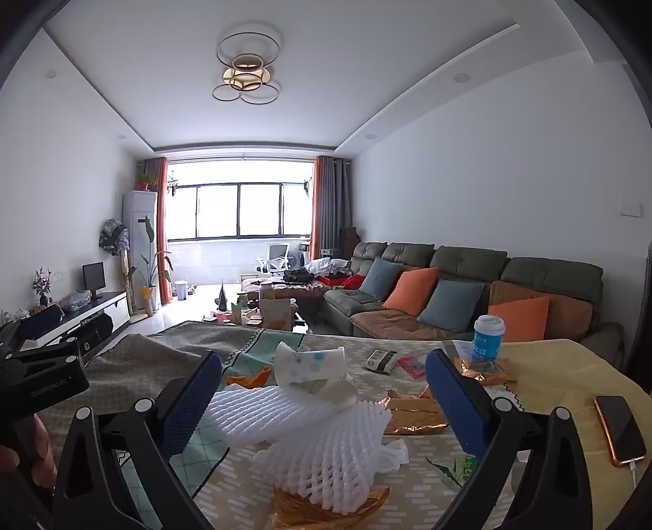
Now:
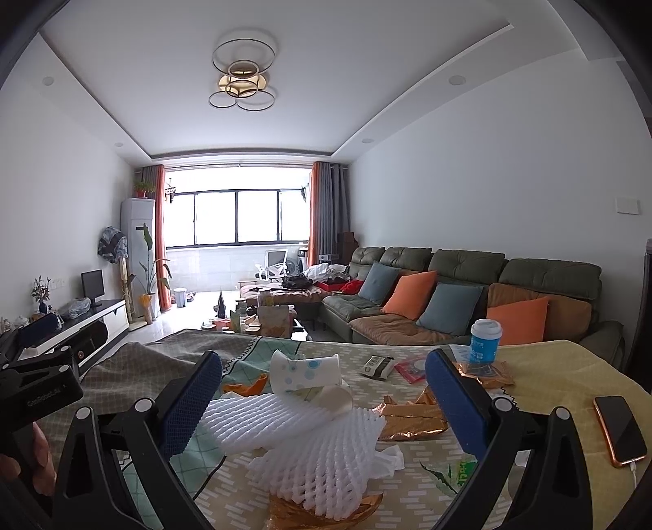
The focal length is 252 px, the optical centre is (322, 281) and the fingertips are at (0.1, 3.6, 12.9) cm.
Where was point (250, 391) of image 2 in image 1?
[253, 383]
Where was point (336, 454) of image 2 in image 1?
[343, 447]
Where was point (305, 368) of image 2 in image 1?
[311, 360]
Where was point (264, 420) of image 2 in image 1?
[269, 412]
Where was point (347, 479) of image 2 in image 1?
[354, 473]
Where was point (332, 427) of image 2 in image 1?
[338, 421]
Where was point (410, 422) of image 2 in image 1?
[414, 416]
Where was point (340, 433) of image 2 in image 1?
[346, 427]
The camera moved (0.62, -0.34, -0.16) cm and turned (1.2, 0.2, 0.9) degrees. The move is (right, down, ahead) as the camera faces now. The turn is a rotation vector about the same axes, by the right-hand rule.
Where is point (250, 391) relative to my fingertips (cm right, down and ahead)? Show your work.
In image 1: (253, 383)
Lens distortion: too large to triangulate
Depth by eye ≈ 30.8 cm
Right of the camera ≈ -9.9 cm
Down from the camera ≈ 15.0 cm
From the fingertips = (right, down, depth) - fingertips = (-9.9, 15.0, 30.8) - (0.1, 3.6, 12.9) = (-10.0, 11.4, 17.9) cm
Between the fingers? no
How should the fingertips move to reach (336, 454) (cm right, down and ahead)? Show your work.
In image 1: (343, 447)
Lens distortion: too large to triangulate
Depth by eye ≈ 15.5 cm
Right of the camera ≈ 1.1 cm
Down from the camera ≈ 12.9 cm
From the fingertips = (right, down, depth) - fingertips = (1.1, 12.9, 15.5) - (0.1, 3.6, 12.9) = (1.0, 9.3, 2.6) cm
Between the fingers? no
